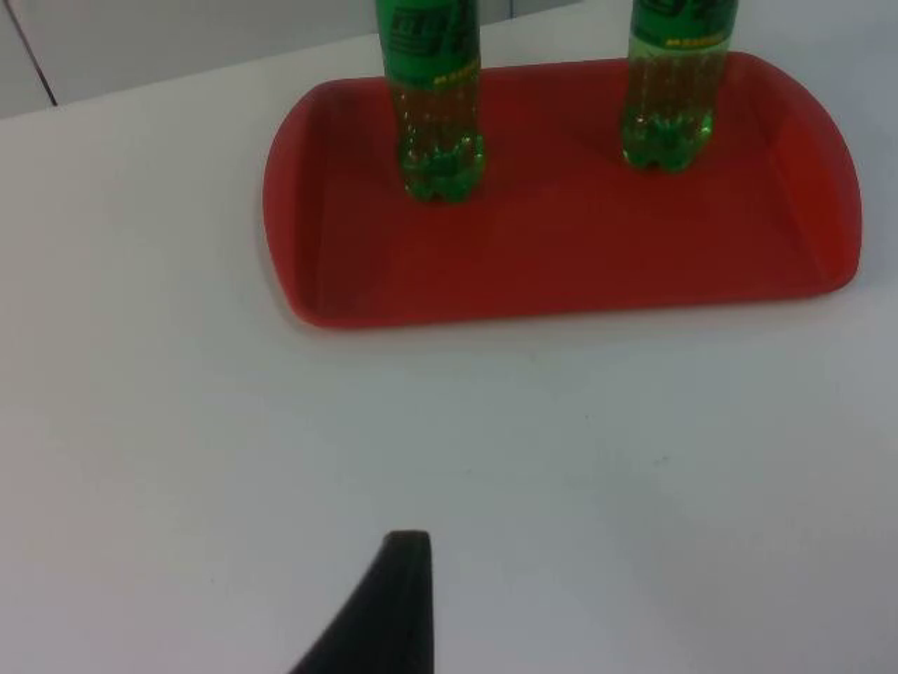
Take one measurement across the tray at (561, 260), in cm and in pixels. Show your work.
True size ≈ 37.9 cm
Edges: (262, 209), (853, 169)
Size in pixels = √((853 - 262)² + (209 - 169)²) = 592 px
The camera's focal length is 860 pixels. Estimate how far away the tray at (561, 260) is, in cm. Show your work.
Distance = focal length · true size / size in pixels = 860 · 37.9 / 592 = 55.1 cm
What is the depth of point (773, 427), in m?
0.465
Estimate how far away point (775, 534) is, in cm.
42.6
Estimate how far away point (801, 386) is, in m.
0.482
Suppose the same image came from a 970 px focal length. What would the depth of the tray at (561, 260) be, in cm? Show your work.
Distance = focal length · true size / size in pixels = 970 · 37.9 / 592 = 62.1 cm
